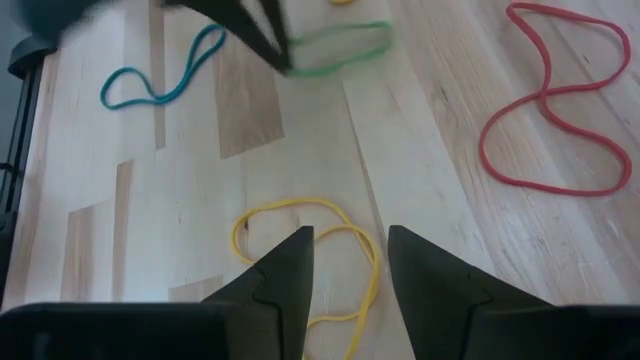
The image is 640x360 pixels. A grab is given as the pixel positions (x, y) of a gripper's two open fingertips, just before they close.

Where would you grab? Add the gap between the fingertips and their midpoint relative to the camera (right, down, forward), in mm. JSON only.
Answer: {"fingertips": [[508, 66], [555, 41]], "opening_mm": 26, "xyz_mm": [112, -68, 171]}

